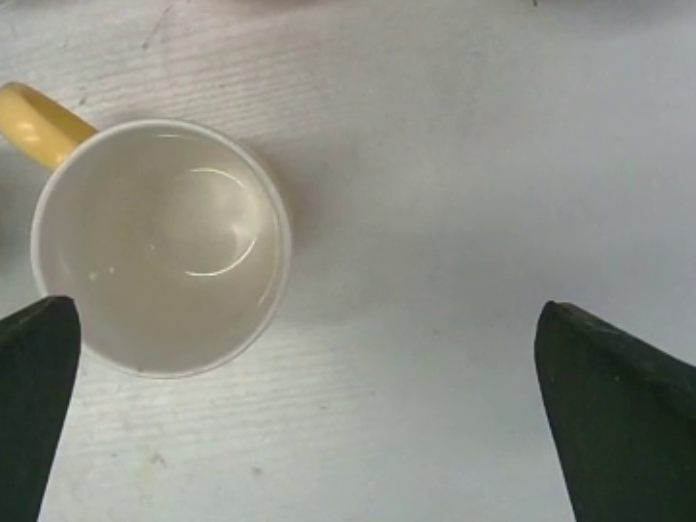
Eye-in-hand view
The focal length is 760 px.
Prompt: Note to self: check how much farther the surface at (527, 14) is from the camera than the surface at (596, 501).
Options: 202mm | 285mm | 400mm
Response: 202mm

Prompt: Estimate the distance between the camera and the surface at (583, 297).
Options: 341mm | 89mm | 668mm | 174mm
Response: 341mm

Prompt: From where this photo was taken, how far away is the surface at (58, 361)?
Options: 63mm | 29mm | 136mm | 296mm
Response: 136mm

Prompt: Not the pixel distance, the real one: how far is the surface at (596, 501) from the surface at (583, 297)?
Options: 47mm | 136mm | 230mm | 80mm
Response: 230mm

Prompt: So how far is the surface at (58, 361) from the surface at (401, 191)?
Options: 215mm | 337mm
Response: 215mm

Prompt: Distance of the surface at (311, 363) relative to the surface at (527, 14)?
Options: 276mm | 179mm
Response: 179mm

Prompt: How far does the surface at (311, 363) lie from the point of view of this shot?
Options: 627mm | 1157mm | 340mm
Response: 340mm

